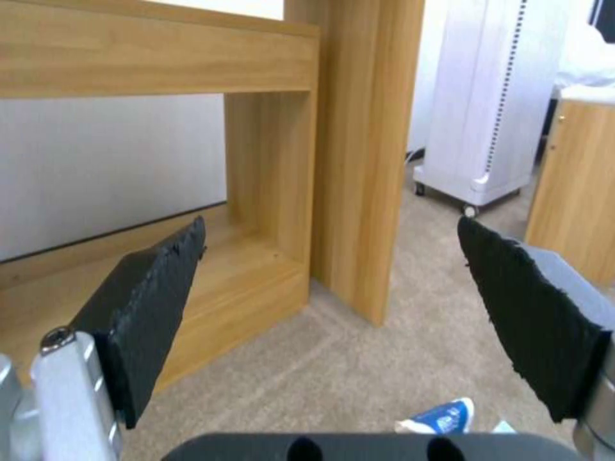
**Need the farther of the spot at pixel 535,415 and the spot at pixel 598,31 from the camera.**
the spot at pixel 598,31

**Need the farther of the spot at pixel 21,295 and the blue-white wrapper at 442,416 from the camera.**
the spot at pixel 21,295

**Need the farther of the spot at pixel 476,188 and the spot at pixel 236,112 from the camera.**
the spot at pixel 476,188

